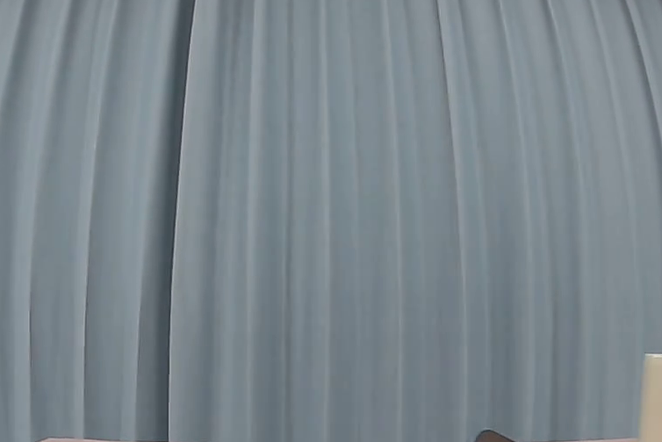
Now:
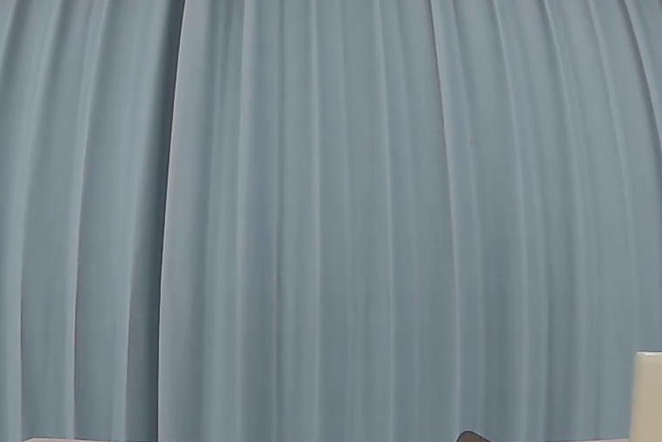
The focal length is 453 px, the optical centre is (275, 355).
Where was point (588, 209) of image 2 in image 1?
[593, 213]
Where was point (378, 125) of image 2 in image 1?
[387, 128]
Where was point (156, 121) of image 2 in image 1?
[166, 123]
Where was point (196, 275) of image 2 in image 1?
[206, 276]
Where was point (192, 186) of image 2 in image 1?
[202, 188]
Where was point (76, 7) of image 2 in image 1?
[85, 8]
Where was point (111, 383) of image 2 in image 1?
[122, 384]
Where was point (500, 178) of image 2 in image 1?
[507, 182]
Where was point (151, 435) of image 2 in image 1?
[162, 435]
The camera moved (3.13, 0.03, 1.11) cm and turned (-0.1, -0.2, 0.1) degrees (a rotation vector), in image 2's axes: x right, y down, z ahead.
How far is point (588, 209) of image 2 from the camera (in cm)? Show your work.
Same point in image 1: (593, 213)
Lens distortion: too large to triangulate
Depth ≈ 115.3 cm
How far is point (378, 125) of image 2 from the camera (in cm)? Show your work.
Same point in image 1: (387, 128)
Lens distortion: too large to triangulate
Depth ≈ 119.9 cm
